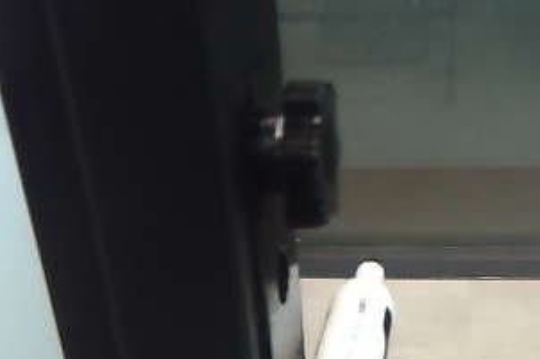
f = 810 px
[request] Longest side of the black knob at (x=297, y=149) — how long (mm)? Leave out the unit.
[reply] 21
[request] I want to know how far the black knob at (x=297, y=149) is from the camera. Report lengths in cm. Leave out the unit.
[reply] 11.4
